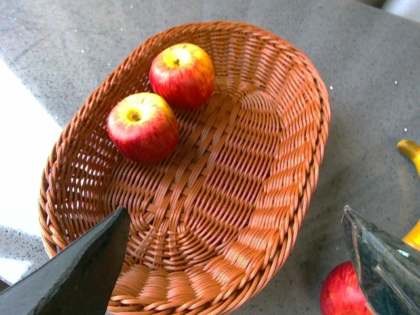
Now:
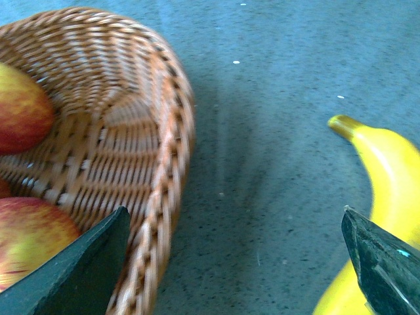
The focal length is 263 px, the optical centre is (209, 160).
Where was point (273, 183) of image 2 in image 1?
[353, 175]
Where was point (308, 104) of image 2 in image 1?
[381, 129]
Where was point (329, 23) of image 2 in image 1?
[401, 76]
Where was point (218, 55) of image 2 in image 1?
hidden
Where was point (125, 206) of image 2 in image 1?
[256, 164]
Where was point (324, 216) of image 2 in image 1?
[386, 205]
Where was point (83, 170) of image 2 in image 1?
[226, 133]
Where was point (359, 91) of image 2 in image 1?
[419, 129]
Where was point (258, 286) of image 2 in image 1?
[338, 239]
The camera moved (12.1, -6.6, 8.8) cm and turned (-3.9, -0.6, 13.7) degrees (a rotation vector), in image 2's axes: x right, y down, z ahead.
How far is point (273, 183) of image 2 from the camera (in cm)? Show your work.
In image 1: (353, 175)
Lens distortion: small
Corrected for the turn = (353, 175) rotated by (3.9, 0.6, -13.7) degrees = (354, 122)
Shift in x = 354 - 273 = 81 px
Pixels from centre = 354 - 209 = 145 px
Depth = (focal length × move right - pixels from centre × move ahead) / shift = (263 × 12.1 - 145 × 8.8) / 81 = (3182.3 - 1276) / 81 = 1906.3 / 81 = 23.5 cm
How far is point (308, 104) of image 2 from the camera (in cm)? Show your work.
In image 1: (381, 129)
Lens distortion: small
Corrected for the turn = (381, 129) rotated by (3.9, 0.6, -13.7) degrees = (373, 69)
Shift in x = 373 - 308 = 65 px
Pixels from centre = 373 - 209 = 164 px
Depth = (focal length × move right - pixels from centre × move ahead) / shift = (263 × 12.1 - 164 × 8.8) / 65 = (3182.3 - 1443.2) / 65 = 1739.1 / 65 = 26.8 cm
